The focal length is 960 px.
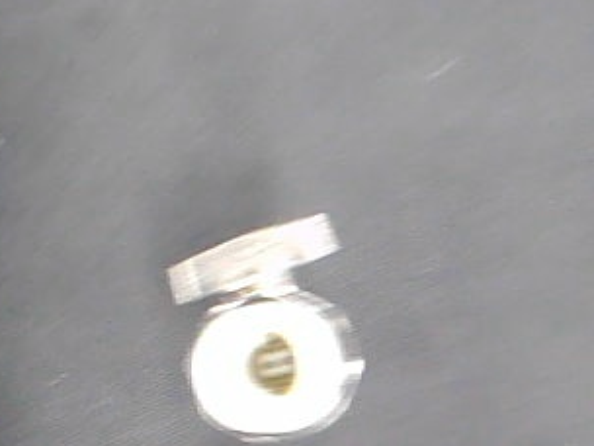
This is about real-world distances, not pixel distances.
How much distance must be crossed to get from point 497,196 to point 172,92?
123 millimetres

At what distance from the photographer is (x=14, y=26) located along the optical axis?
14.14 inches

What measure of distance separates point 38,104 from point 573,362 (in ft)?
0.694

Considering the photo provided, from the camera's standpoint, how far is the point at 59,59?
35.6 centimetres

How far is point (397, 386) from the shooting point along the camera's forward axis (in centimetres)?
33.4

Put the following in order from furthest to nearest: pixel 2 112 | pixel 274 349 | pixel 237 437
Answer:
pixel 2 112 → pixel 237 437 → pixel 274 349

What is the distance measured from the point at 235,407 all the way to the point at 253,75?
12.7cm

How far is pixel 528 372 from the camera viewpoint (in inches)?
13.06

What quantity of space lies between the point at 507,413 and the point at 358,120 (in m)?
0.113

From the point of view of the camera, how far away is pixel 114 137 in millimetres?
351

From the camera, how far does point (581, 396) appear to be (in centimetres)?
33.0

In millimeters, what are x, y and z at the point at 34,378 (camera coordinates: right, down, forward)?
(-92, 55, 344)

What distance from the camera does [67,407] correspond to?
34.2 centimetres

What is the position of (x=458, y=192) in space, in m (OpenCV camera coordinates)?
(0.057, -0.011, 0.341)

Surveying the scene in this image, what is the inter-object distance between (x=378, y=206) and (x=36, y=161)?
126mm

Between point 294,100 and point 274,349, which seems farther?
point 294,100

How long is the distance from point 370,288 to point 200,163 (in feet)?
0.248

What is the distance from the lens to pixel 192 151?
348 millimetres

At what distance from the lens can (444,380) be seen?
1.093ft

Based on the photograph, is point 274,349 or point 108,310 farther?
point 108,310

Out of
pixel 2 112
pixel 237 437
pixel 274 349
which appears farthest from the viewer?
pixel 2 112

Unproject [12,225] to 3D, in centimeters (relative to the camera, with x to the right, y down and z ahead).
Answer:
(-10.3, 0.1, 35.1)
